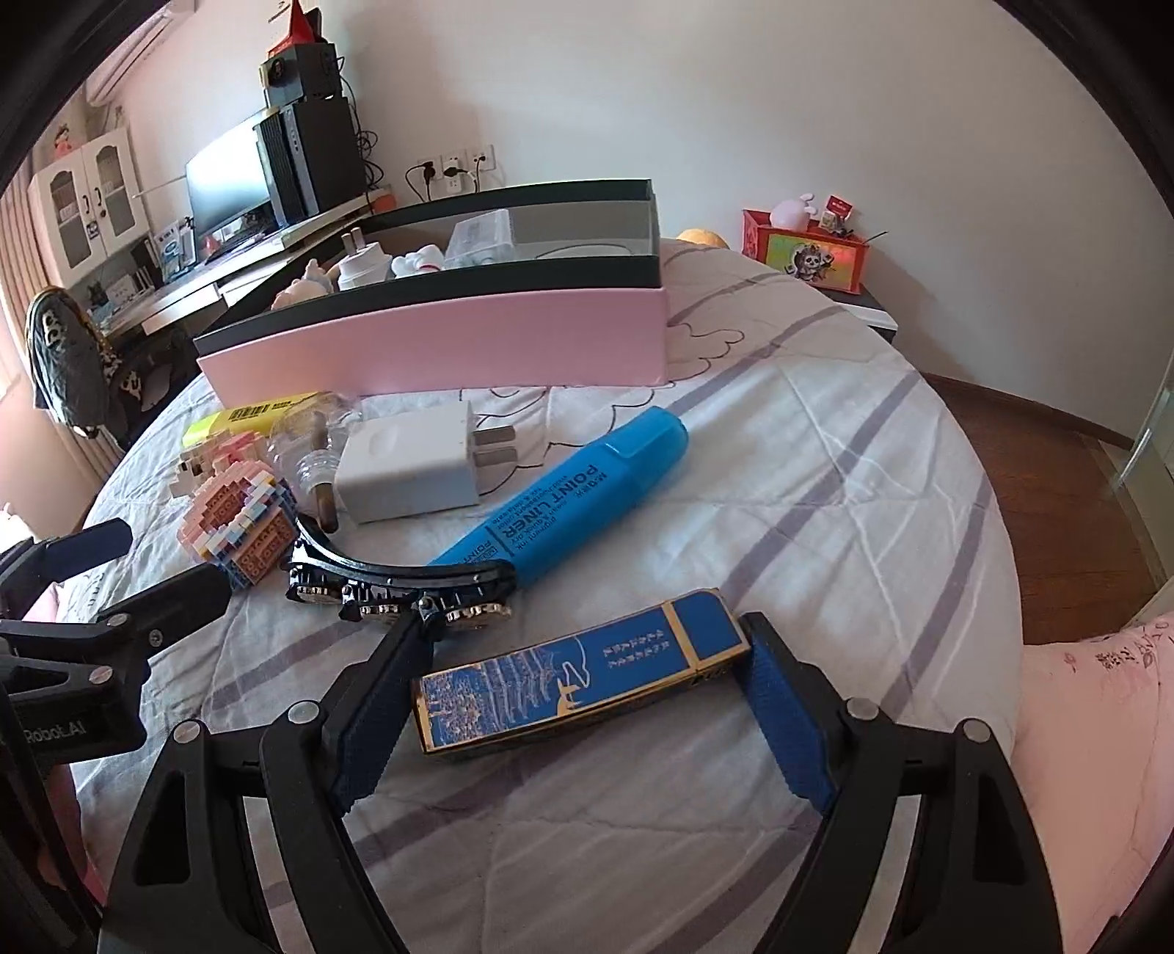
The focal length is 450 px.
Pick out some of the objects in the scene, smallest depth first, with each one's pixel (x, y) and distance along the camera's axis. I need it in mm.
black hair clip: [469, 595], 111 mm
blue highlighter: [555, 516], 127 mm
colorful block toy: [240, 519], 130 mm
white power adapter: [426, 460], 142 mm
clear plastic container: [307, 442], 172 mm
pink storage box: [602, 337], 176 mm
clear plastic container: [487, 238], 181 mm
yellow highlighter: [260, 418], 192 mm
red toy box: [822, 259], 934 mm

